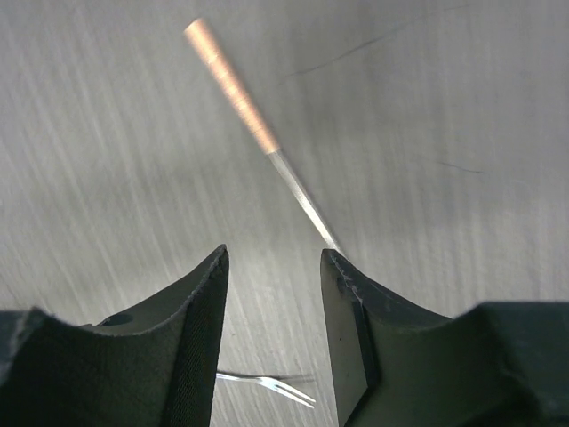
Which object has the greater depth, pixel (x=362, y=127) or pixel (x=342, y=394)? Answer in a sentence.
That's pixel (x=362, y=127).
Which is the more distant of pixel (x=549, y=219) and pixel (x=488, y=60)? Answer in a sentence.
Pixel (x=549, y=219) is the farther one.
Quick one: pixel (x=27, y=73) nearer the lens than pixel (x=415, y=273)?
Yes.
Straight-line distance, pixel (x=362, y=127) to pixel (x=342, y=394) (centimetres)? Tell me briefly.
14.7 centimeters or so.
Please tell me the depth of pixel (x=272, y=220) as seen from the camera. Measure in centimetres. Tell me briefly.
About 22.1 centimeters from the camera.
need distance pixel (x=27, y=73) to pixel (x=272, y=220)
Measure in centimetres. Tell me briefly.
Close to 16.0 centimeters.
